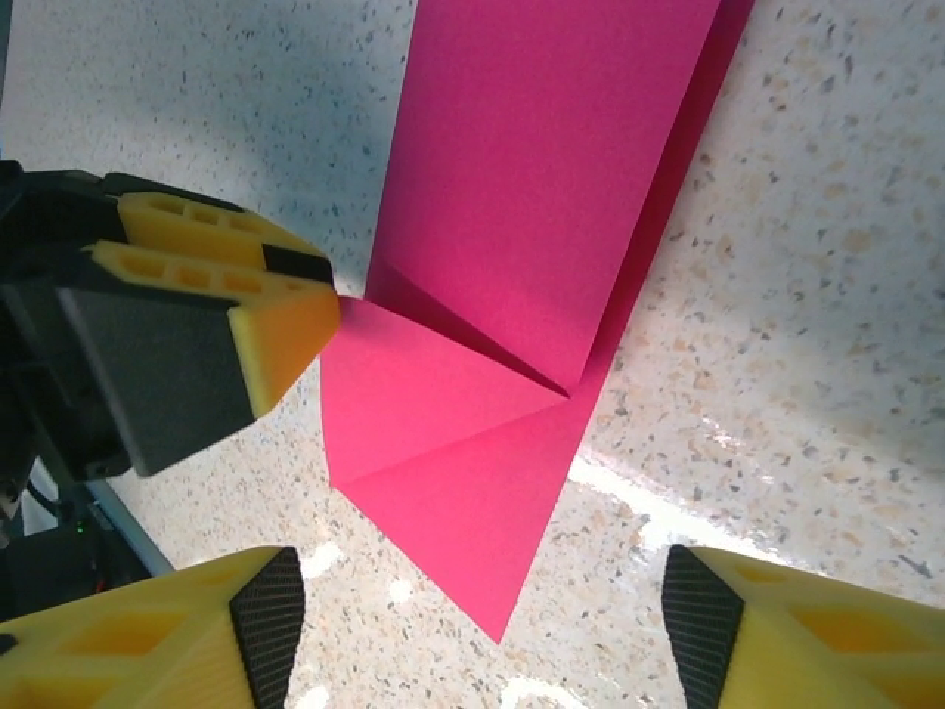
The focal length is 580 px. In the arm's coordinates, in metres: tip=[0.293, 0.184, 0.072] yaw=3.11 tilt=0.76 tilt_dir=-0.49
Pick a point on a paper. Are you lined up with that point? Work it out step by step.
Paper: at (552, 118)
Spot straight below the gripper: (655, 470)
Error right in the image ≈ -0.028 m
Error up in the image ≈ 0.086 m
Image right, in the arm's axes = (cos(yaw), sin(yaw)) = (cos(3.11), sin(3.11)) = (-1.000, 0.032)
Image up, in the arm's axes = (-sin(yaw), cos(yaw)) = (-0.032, -1.000)
Move = error right × image right + error up × image up = -0.028 × (-1.000, 0.032) + 0.086 × (-0.032, -1.000) = (0.025, -0.087) m
Target = tip + move = (0.293, 0.184) + (0.025, -0.087) = (0.318, 0.097) m
Distance to move = √(0.025² + (-0.087)²) = 0.091 m
Lined up (within 0.02 m)? 0.091 ≥ 0.02, so no
